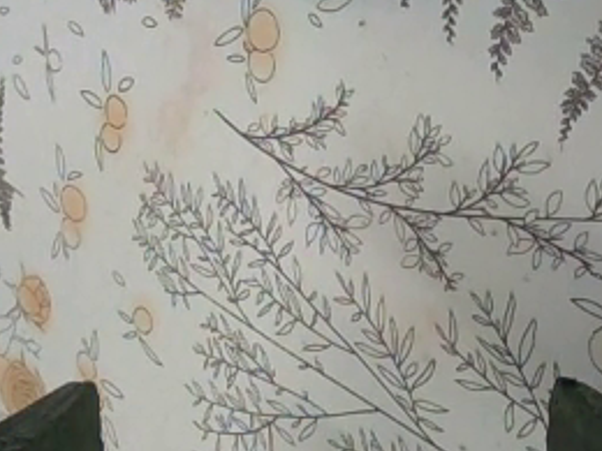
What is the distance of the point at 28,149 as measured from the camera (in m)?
0.286

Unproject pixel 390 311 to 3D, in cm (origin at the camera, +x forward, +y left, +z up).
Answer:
(19.6, -1.9, -1.9)

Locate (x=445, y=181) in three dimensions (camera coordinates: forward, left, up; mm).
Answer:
(182, -29, 9)

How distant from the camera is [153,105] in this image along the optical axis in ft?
0.790

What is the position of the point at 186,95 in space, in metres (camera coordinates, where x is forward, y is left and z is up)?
(0.232, 0.029, 0.032)

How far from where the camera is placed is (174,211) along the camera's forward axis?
0.242 m

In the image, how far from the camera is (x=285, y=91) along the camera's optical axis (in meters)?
0.208

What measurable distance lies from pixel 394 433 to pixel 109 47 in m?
0.129

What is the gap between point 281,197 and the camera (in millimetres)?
214

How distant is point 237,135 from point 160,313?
0.198ft

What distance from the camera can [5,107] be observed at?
0.958ft

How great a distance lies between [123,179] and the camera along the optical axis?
255 millimetres

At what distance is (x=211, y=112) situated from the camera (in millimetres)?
226

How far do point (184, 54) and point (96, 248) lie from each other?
0.232 ft

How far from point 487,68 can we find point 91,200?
13.7 cm

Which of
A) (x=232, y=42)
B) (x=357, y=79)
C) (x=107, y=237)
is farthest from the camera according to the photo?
(x=107, y=237)

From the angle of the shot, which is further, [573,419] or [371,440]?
[371,440]

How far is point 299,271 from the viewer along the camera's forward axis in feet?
0.699

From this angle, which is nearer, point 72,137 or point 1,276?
point 72,137

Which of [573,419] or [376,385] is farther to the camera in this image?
[376,385]

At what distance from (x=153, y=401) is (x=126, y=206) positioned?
0.185 feet

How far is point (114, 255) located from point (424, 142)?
0.115m

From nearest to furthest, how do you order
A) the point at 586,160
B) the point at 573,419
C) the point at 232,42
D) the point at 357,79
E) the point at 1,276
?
the point at 573,419 → the point at 586,160 → the point at 357,79 → the point at 232,42 → the point at 1,276
